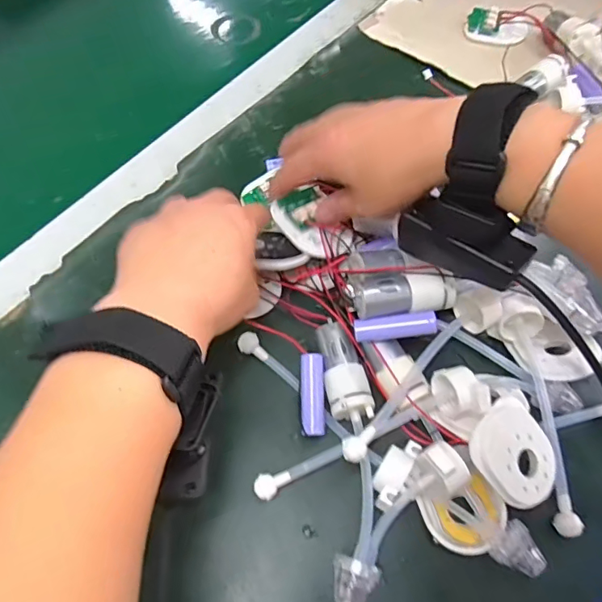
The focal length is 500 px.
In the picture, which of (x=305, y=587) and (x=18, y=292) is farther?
(x=18, y=292)

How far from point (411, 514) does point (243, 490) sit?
0.100 m

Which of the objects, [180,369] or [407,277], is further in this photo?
[407,277]

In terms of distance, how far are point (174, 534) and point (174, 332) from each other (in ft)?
0.448

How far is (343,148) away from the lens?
0.283 m

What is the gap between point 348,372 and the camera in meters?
0.299

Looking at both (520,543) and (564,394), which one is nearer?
(520,543)

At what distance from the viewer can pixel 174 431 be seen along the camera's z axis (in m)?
0.208

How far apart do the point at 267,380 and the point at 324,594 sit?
0.424ft

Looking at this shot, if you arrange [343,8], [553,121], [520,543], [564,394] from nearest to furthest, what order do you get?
[553,121] → [520,543] → [564,394] → [343,8]

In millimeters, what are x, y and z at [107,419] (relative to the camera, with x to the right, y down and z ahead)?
(-69, 43, 175)

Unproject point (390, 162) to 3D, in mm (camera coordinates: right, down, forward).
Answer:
(48, -74, 269)

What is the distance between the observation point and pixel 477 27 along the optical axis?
1.620 ft

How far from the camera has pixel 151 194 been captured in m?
0.392

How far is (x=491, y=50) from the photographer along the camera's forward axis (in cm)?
48.0

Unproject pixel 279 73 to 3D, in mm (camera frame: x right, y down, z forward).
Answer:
(-20, -208, 466)

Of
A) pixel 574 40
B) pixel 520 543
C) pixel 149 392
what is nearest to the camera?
pixel 149 392

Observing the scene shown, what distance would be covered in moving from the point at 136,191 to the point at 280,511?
26.4 cm

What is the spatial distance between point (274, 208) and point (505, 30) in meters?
0.322

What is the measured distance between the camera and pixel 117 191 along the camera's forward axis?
39.7cm

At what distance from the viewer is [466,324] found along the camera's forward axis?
32.7cm

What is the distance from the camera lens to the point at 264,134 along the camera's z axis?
42.9 centimetres

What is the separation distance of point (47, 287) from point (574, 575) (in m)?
0.373
